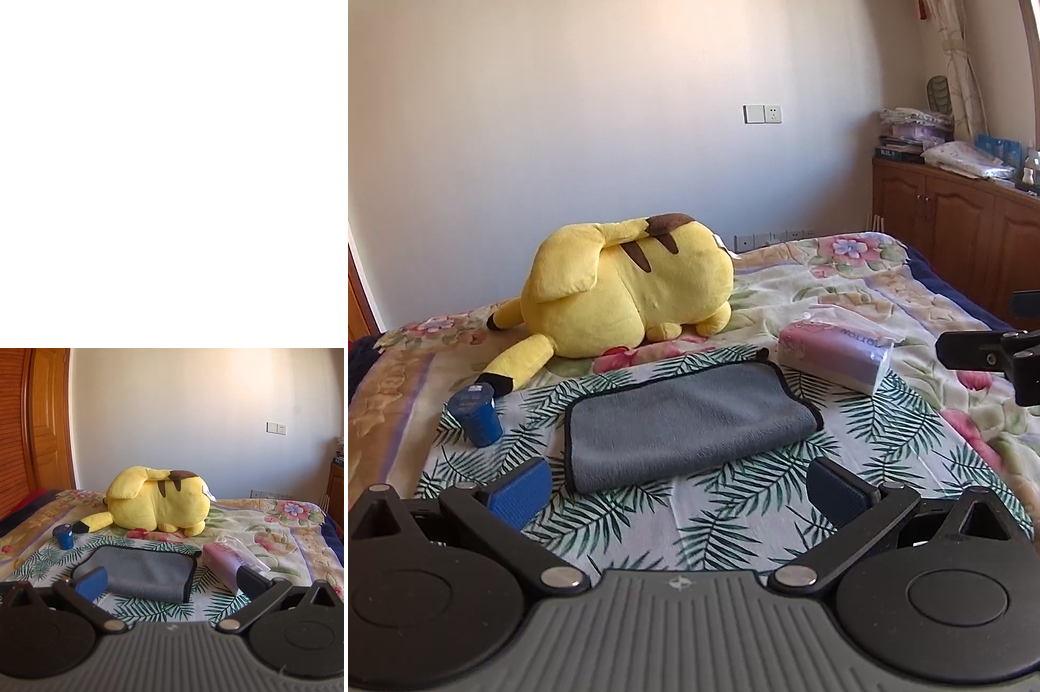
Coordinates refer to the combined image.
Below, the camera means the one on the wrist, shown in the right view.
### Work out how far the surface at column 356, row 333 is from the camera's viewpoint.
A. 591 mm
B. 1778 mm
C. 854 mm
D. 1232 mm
D. 1232 mm

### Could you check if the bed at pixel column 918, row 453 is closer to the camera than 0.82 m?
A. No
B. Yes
B. Yes

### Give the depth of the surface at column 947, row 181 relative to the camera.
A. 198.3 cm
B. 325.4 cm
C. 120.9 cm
C. 120.9 cm

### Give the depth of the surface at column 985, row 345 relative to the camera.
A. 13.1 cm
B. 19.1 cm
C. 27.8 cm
A. 13.1 cm

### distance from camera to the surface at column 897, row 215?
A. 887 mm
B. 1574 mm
B. 1574 mm

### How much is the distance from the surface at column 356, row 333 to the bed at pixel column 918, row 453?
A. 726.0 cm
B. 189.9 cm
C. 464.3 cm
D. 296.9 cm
B. 189.9 cm

